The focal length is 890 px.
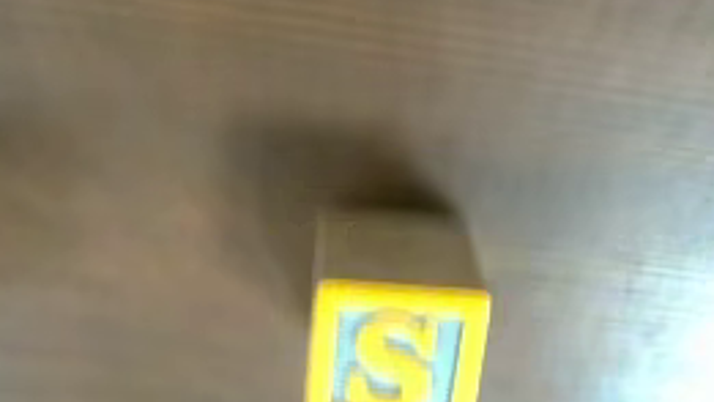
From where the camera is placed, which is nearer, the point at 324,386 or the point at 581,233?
the point at 324,386

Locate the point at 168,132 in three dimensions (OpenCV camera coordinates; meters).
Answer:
(-0.036, -0.013, 0.169)

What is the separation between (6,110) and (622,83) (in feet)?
0.383

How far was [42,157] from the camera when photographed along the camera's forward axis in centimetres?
17.1

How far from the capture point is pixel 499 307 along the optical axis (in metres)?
0.185

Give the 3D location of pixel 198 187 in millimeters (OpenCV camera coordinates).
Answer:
(-31, -3, 174)

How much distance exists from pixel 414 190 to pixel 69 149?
0.067 m

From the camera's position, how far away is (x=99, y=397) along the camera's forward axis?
7.59 inches

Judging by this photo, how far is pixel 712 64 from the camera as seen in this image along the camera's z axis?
0.542 feet

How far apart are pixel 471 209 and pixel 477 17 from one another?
1.50 inches

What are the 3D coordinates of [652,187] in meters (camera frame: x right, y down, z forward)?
(0.058, -0.003, 0.174)

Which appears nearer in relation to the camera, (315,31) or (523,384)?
(315,31)

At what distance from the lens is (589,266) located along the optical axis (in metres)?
0.181

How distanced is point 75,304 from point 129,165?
33 mm

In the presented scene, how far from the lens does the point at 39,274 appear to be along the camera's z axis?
18.1 centimetres

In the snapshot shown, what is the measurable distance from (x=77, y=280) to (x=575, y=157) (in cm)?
10.2

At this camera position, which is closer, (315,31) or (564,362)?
(315,31)

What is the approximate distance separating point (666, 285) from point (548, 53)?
0.182 ft

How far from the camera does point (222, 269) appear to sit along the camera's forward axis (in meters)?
0.181

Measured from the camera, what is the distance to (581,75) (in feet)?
0.543

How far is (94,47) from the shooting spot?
0.163m
